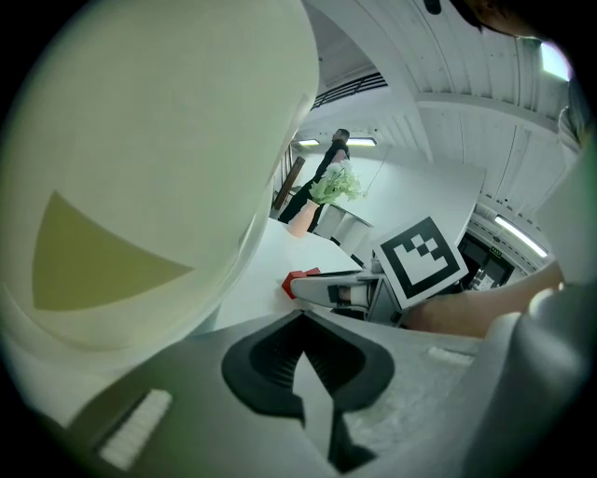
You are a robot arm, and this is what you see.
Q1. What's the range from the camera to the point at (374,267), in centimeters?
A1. 13.2 cm

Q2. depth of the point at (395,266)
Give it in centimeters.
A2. 10.2 cm

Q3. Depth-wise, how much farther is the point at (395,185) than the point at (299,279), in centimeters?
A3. 209.8 cm

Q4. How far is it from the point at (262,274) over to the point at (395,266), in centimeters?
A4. 18.3 cm

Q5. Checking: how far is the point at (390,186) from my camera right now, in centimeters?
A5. 236.0 cm

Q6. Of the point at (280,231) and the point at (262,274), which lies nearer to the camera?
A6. the point at (262,274)

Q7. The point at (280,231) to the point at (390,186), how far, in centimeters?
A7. 283.6 cm

